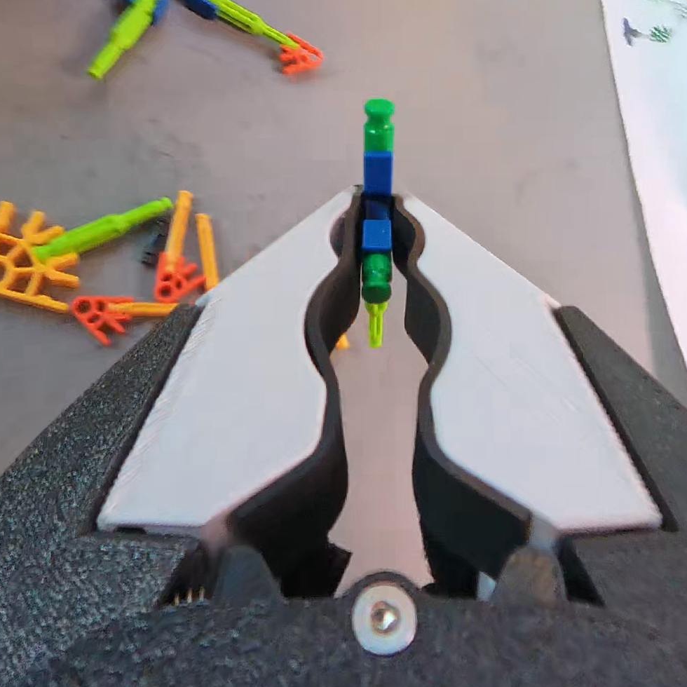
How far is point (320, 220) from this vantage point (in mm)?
119

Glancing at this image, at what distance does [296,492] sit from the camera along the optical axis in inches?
2.84

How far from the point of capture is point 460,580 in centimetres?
18.2

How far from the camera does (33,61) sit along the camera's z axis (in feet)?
0.53

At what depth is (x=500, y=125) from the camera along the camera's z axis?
0.709 feet

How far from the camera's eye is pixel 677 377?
22.5 centimetres

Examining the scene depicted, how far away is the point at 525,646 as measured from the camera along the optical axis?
0.05 metres

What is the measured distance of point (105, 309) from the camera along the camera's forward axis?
15.7cm
